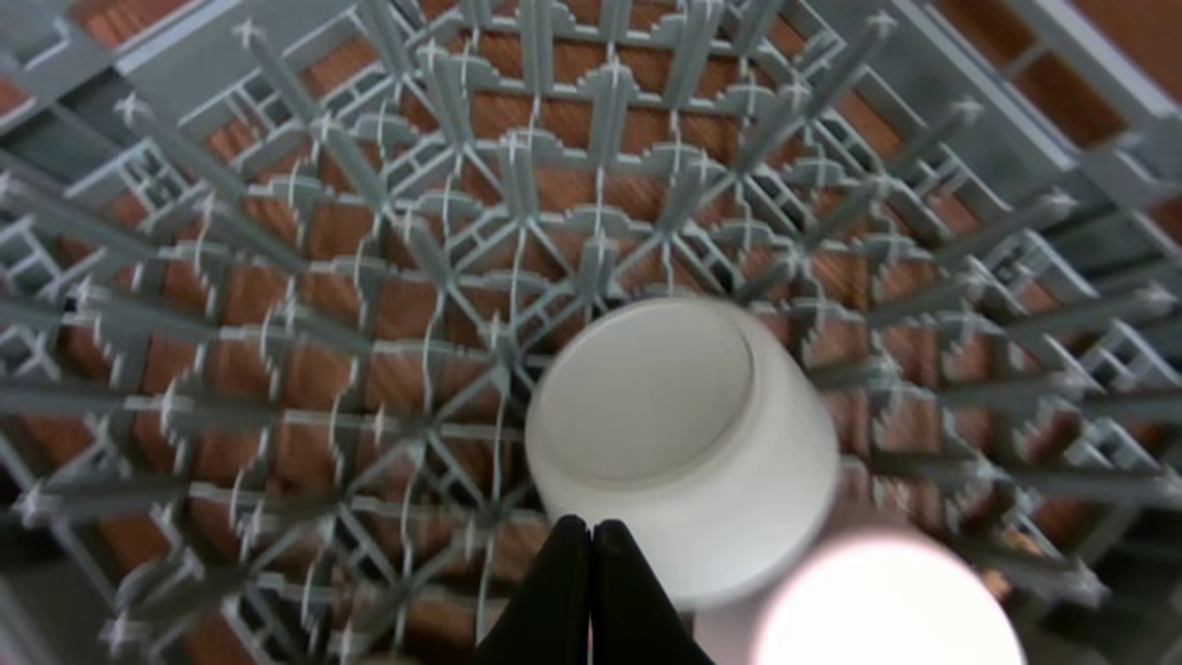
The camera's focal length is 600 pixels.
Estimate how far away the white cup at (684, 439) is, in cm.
21.3
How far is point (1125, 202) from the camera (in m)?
0.271
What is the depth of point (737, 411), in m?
0.201
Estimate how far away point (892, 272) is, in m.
0.311
